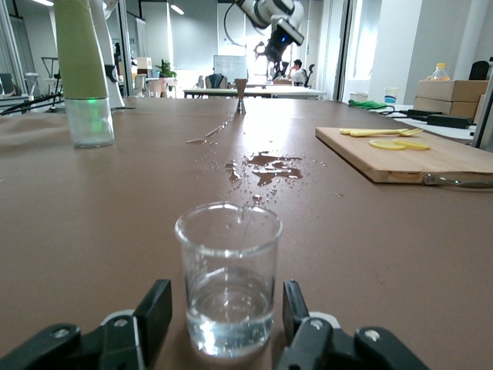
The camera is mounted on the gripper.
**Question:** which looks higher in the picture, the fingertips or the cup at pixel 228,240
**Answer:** the cup at pixel 228,240

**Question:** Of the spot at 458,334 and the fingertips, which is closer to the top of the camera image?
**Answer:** the fingertips

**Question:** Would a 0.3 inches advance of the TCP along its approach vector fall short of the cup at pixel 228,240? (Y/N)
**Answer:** Y

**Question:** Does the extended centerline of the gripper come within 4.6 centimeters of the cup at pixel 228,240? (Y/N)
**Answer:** Y

